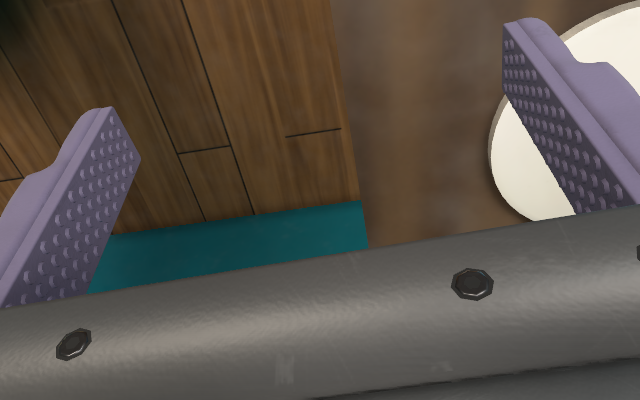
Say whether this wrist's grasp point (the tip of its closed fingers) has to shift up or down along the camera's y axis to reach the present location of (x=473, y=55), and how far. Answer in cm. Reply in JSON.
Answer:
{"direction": "up", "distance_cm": 2.5}

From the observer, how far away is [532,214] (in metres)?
0.243

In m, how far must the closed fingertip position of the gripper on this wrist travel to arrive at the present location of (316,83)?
0.979

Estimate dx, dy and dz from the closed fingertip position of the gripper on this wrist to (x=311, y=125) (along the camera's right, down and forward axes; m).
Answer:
(-0.015, -0.139, 1.021)

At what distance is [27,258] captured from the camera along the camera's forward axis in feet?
0.342

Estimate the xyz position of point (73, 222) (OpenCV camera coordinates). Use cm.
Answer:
(-5.8, 0.5, 12.1)

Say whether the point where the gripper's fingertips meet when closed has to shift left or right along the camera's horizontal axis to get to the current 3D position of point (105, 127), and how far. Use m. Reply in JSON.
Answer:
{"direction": "left", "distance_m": 0.056}

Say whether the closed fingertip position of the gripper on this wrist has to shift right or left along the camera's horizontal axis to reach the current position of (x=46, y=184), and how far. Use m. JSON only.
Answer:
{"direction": "left", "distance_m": 0.061}

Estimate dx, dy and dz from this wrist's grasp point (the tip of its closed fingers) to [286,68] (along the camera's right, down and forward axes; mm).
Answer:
(-66, -246, 931)

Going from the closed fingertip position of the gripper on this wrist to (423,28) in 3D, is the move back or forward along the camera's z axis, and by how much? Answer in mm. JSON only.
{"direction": "forward", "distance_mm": 41}

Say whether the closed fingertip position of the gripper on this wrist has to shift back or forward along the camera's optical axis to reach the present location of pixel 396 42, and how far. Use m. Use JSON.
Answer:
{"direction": "forward", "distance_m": 0.044}

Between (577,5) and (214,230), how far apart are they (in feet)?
3.944

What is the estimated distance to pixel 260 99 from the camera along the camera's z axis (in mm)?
1126

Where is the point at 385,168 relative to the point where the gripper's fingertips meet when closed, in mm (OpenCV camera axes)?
(33, 16, 82)

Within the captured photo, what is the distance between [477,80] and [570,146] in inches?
4.22

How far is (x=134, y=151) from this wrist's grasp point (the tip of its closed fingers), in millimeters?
56

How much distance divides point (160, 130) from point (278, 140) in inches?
10.57

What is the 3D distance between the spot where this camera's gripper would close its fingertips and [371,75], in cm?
6.1

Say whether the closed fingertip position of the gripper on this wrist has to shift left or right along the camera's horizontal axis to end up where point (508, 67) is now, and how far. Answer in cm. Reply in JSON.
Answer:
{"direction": "right", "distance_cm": 5.4}

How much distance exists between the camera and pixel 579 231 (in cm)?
6.2
